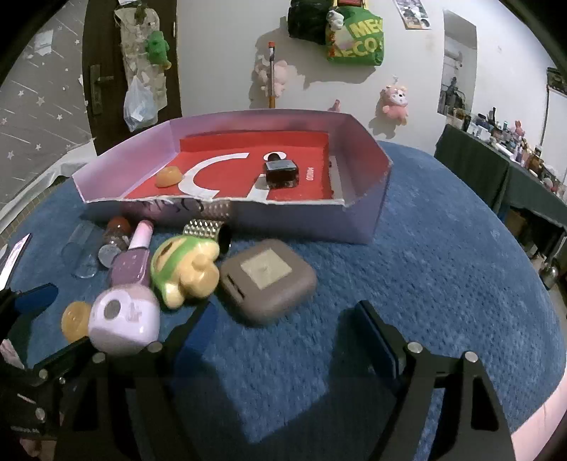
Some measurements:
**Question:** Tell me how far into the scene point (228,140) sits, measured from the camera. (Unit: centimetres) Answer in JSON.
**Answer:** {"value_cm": 31.7}

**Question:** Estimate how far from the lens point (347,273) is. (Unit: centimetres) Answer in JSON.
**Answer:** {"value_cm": 14.2}

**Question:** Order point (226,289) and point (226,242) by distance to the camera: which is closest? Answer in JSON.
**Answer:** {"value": "point (226,289)"}

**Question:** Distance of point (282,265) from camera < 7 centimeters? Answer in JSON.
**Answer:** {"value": false}

